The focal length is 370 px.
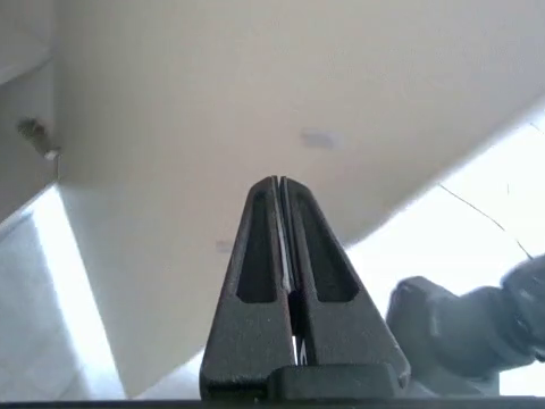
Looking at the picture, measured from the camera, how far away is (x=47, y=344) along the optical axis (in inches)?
23.93

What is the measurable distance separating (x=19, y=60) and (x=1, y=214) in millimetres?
281

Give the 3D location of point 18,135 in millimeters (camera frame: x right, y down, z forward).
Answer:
(-425, -115, 595)

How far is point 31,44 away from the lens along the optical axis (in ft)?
1.380

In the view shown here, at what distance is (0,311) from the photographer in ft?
1.957

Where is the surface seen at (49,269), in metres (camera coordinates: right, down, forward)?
(-0.418, 0.122, 0.667)

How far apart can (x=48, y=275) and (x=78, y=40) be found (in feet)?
1.500

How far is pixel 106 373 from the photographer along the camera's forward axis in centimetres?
64.6

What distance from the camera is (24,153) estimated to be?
0.615 m

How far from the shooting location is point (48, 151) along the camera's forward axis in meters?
0.548

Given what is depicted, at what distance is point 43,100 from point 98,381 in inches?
18.85

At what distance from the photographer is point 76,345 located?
25.11 inches

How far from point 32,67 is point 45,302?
16.44 inches

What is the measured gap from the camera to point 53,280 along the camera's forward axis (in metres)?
0.664

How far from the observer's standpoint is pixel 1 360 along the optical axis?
566mm

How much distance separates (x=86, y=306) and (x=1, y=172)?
0.277 meters

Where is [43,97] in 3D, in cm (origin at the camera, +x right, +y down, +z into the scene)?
(-32.0, -15.0, 50.0)
